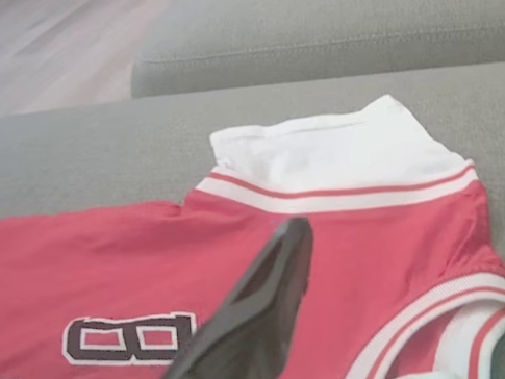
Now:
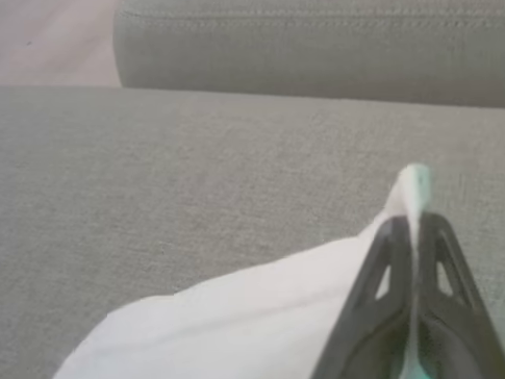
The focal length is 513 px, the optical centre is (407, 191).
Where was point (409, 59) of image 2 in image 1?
[356, 67]
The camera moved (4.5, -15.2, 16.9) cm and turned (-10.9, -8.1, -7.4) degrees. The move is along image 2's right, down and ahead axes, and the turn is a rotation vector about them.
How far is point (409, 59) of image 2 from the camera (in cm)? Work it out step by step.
Same point in image 1: (356, 67)
Lens distortion: small
Without the rotation = (356, 67) rotated by (10.9, 8.1, 7.4) degrees = (452, -43)
Parallax in y = -43 - 59 = -102 px
Pixels from centre = -43 - 191 = -234 px
Depth = (focal length * move down - pixels from centre * move ahead) / parallax = (513 * (-15.2) - (-234) * 16.9) / (-102) = (-7797.6 - (-3954.6)) / (-102) = -3843 / (-102) = 37.7 cm
